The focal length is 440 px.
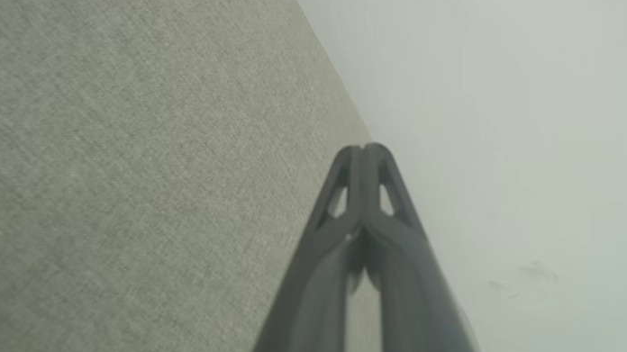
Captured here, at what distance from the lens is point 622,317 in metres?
0.942

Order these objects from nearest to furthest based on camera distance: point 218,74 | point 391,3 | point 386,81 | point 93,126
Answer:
1. point 93,126
2. point 218,74
3. point 391,3
4. point 386,81

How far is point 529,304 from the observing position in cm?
95.9

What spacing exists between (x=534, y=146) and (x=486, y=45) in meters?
0.205

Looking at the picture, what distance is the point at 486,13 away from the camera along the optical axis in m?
0.539

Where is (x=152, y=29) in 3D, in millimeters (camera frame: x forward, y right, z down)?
(218, -76, -71)

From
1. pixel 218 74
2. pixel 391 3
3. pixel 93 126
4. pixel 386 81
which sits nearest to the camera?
pixel 93 126

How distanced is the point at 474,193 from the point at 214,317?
63.7 centimetres

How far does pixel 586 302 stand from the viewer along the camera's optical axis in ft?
3.028

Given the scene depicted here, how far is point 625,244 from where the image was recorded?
30.91 inches

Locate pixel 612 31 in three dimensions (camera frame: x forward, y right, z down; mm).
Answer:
(520, 397, -191)

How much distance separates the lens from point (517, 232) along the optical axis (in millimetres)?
809

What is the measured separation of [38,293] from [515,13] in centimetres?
57.0

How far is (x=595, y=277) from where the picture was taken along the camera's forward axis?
864mm

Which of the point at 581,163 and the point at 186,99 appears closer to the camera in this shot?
the point at 186,99

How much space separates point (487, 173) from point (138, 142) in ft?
2.104

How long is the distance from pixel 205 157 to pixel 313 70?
16.9 centimetres

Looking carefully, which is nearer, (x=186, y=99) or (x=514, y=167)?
(x=186, y=99)

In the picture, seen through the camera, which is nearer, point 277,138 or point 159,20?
point 159,20

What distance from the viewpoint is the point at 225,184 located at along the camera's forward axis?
238mm

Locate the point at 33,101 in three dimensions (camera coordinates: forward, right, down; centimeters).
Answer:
(16.3, -9.5, -2.6)

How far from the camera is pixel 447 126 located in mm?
673

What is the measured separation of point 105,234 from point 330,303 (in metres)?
0.132
